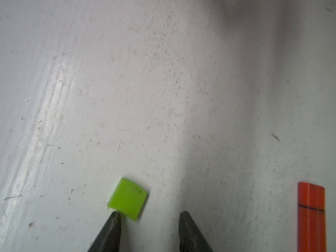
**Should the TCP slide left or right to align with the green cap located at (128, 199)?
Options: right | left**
left

